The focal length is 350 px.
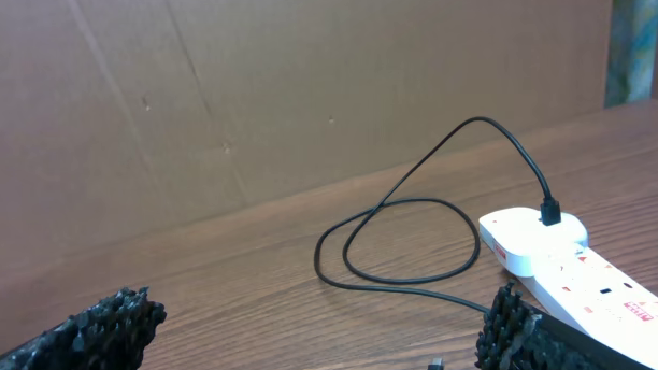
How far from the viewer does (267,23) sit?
54.1 centimetres

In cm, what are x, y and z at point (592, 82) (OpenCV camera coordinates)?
(46.4, -18.1, 61.7)

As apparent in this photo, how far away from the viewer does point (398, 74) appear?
58.6cm

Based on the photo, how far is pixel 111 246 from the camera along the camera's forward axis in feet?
2.15

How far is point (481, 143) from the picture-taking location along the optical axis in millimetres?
634

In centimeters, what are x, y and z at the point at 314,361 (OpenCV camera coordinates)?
(-1.3, 15.7, 31.0)

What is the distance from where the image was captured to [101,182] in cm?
62.2

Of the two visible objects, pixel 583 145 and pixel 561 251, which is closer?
pixel 561 251

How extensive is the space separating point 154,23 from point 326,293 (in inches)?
18.86

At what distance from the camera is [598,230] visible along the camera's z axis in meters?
0.36

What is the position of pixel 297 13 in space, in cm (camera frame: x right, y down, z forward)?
(-5.0, -26.7, 53.9)

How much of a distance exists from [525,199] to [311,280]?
0.949 feet

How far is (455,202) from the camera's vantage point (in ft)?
1.58

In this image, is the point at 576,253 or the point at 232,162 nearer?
the point at 576,253

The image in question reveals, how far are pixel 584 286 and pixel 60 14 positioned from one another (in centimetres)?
73.7

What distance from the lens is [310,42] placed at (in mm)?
556

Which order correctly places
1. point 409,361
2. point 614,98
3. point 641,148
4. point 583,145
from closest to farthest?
1. point 409,361
2. point 641,148
3. point 583,145
4. point 614,98

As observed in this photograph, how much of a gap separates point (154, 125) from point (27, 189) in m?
0.28

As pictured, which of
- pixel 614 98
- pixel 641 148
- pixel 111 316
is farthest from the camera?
pixel 614 98

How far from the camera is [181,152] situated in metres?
0.61

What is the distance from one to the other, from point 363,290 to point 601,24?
23.51 inches

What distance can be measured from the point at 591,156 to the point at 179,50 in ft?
2.10

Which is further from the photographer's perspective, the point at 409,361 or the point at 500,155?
the point at 500,155
